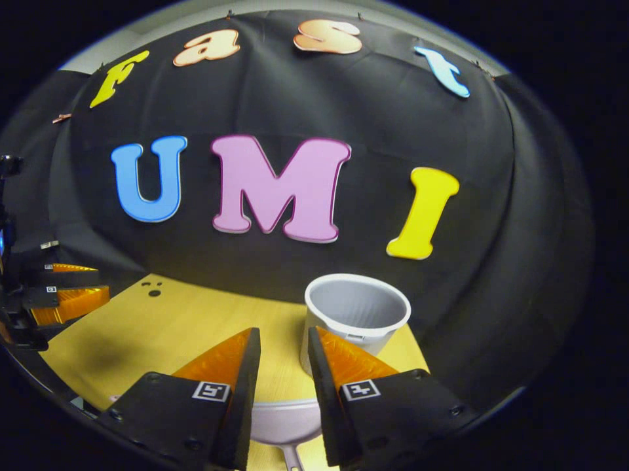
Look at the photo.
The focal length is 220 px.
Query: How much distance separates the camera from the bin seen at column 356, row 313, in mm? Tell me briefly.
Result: Maybe 530 millimeters.
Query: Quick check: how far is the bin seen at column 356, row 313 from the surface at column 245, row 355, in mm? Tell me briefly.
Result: Just about 487 millimeters.
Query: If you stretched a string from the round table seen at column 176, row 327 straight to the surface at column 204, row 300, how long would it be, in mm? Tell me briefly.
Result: They're about 184 millimeters apart.
